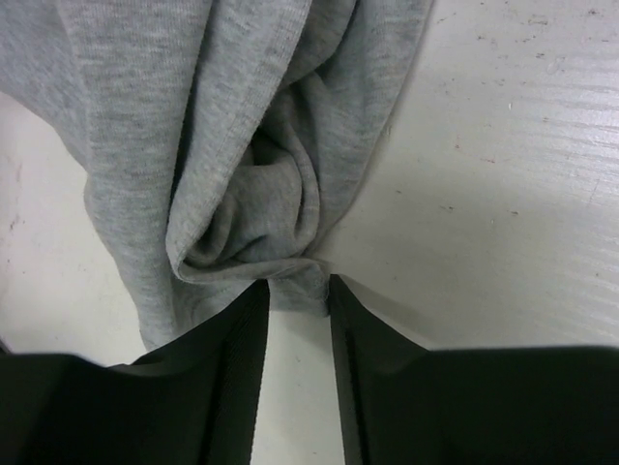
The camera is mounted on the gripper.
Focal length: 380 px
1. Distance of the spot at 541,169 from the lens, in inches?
4.3 in
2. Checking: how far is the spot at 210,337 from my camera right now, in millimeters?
89 mm
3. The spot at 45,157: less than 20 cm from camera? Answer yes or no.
no
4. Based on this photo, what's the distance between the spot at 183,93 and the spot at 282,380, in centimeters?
12.6 cm
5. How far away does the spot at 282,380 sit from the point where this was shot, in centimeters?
17.0 cm
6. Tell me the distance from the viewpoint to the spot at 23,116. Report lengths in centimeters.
29.5 cm
